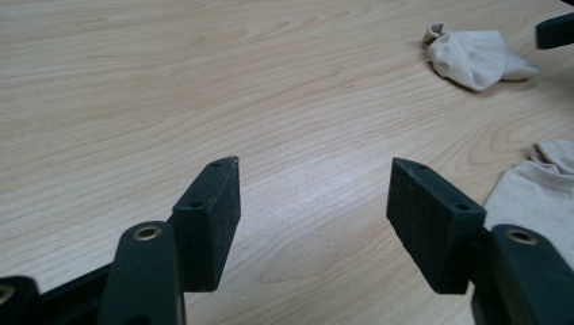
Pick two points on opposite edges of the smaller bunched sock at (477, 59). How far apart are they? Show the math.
Physical span ~ 10.4 cm
Edges: (426, 53), (534, 66)
Span in pixels = sqrt((534 - 426)**2 + (66 - 53)**2) = 109 px
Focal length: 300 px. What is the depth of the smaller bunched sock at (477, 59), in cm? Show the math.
Distance from the camera = focal length * physical span / span in pixels = 300 * 10.4 / 109 = 28.6 cm
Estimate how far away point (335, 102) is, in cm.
24.2
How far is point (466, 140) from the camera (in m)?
0.23
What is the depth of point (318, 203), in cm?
18.2
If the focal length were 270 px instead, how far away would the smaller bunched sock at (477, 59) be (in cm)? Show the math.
Distance from the camera = focal length * physical span / span in pixels = 270 * 10.4 / 109 = 25.8 cm
